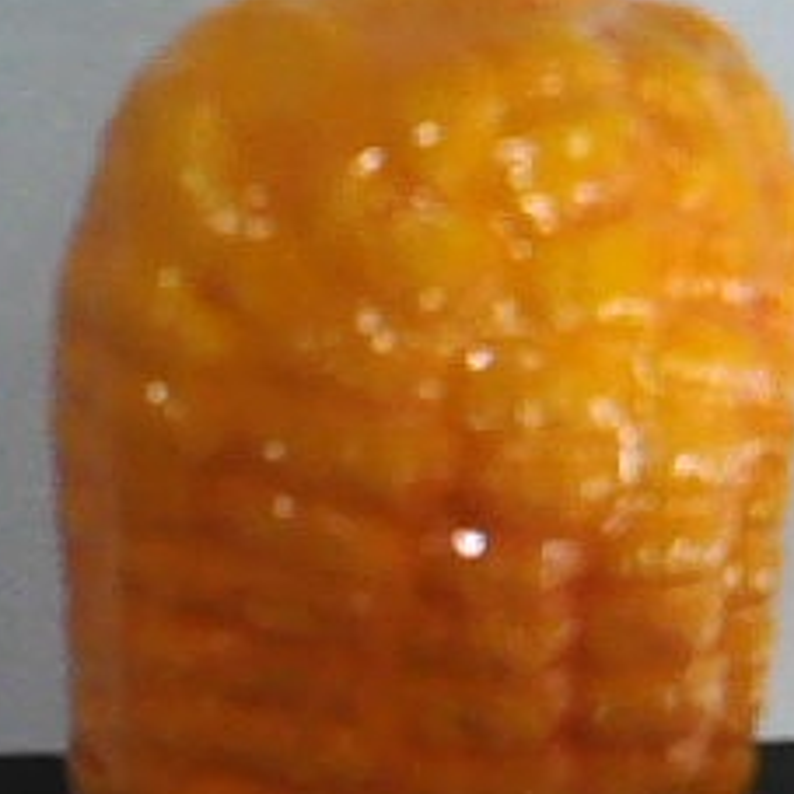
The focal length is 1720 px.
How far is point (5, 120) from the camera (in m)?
0.128
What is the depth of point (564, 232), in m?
0.085
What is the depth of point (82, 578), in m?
0.093
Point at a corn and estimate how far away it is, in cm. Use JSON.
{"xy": [435, 306], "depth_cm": 8.4}
